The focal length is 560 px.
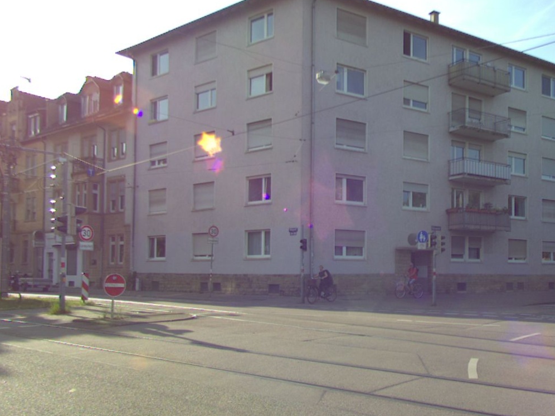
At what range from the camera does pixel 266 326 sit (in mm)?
13591

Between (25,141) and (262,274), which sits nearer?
(262,274)

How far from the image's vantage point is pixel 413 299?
2775cm

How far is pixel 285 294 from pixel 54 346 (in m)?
18.6

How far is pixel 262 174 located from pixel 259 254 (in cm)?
424

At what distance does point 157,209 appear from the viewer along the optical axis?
121 feet

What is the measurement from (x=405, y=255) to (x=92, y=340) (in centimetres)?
2251

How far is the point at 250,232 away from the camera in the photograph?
30653 millimetres

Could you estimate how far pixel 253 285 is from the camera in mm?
29982

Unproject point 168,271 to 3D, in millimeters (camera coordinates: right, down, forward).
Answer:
(-6617, 3860, 35325)

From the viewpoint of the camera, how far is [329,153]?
2922 cm

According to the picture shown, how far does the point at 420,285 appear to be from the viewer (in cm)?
3238

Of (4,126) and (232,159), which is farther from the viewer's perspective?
(4,126)

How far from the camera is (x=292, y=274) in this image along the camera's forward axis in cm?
2813

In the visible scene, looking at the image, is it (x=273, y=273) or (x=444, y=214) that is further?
(x=444, y=214)

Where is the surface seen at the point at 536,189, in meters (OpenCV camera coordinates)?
(17.87, -1.29, 36.48)

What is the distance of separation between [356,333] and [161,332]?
13.9 ft

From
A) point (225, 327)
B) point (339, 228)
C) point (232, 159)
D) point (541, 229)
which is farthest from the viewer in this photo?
point (541, 229)

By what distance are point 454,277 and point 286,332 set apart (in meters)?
23.0

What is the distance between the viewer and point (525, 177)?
36.0m

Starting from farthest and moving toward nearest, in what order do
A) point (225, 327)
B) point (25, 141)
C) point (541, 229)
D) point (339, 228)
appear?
point (25, 141)
point (541, 229)
point (339, 228)
point (225, 327)

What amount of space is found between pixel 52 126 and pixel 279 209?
2669 cm

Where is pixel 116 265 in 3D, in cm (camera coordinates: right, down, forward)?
(-1079, 386, 3967)
